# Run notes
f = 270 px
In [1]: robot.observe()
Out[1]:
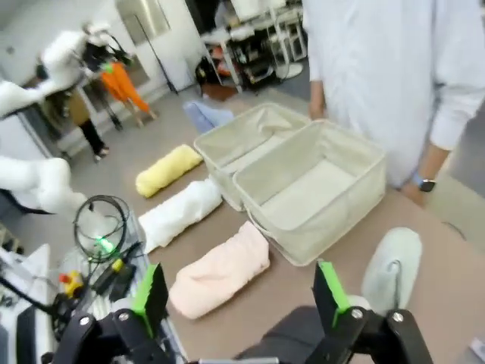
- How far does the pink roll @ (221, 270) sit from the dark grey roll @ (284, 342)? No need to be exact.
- About 0.20 meters.
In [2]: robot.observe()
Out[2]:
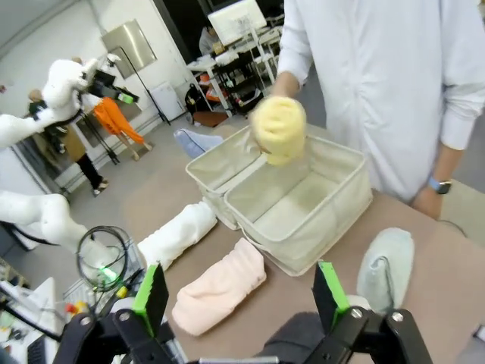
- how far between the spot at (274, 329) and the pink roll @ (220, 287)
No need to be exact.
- About 0.14 meters.
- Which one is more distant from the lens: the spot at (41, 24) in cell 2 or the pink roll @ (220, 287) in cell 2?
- The spot at (41, 24) in cell 2.
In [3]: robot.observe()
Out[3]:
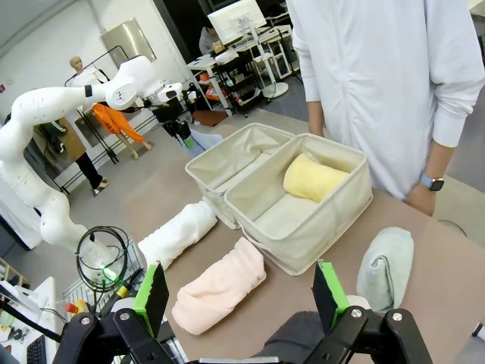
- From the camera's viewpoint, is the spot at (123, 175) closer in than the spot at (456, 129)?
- No.
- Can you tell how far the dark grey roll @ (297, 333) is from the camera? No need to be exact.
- About 0.41 meters.
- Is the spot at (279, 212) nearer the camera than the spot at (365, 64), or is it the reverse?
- The spot at (365, 64).
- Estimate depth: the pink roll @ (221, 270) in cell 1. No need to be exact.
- About 0.53 meters.
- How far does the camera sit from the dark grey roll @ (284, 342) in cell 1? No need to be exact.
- About 0.39 meters.
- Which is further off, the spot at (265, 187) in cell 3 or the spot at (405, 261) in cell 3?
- The spot at (265, 187) in cell 3.
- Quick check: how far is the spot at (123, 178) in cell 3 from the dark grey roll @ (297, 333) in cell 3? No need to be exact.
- About 3.54 meters.
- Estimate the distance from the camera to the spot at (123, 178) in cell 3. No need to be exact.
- About 3.48 meters.
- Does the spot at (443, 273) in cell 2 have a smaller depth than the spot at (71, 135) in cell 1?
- Yes.
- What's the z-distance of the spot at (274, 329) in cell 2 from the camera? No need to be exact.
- About 0.50 meters.
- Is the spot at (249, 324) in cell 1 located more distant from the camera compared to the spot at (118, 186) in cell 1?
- No.
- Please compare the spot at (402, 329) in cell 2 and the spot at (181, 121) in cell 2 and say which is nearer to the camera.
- The spot at (402, 329) in cell 2.
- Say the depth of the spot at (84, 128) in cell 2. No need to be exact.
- About 3.86 meters.
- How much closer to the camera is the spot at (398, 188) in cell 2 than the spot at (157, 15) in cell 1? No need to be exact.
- 2.88 meters.
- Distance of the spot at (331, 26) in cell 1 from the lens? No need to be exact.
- About 0.55 meters.
